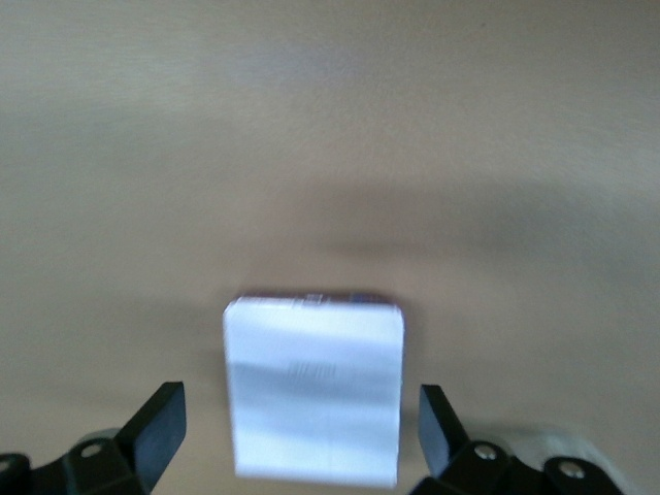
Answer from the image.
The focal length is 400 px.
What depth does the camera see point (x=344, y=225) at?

17.0 centimeters

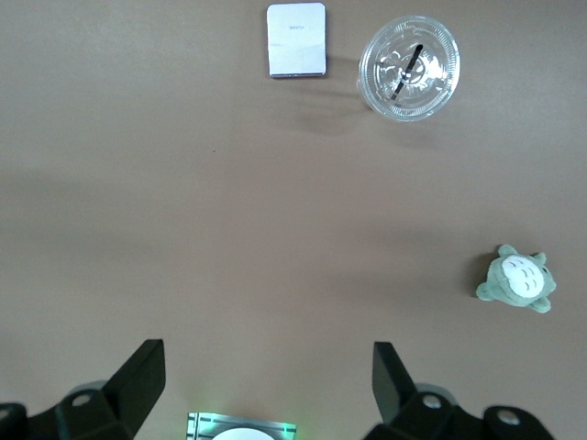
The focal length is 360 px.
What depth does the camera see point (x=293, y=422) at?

64.1 centimeters

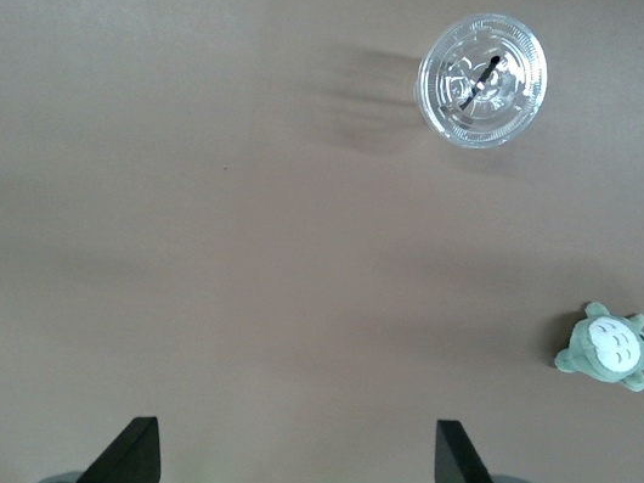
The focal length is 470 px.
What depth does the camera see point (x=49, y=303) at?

56.8 centimeters

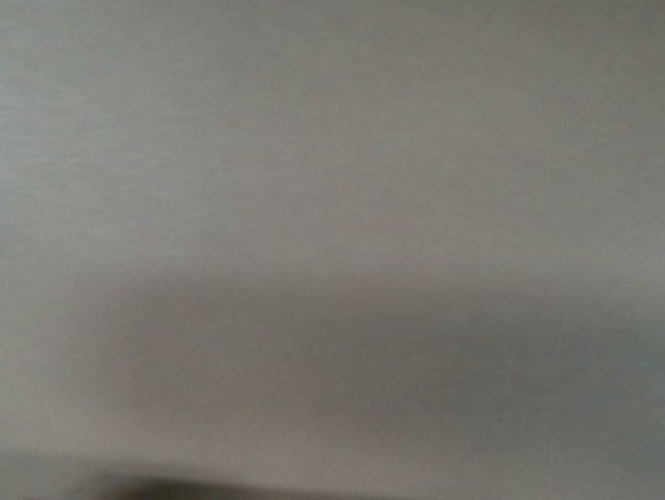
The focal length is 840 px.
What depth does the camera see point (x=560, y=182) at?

18.3 centimeters

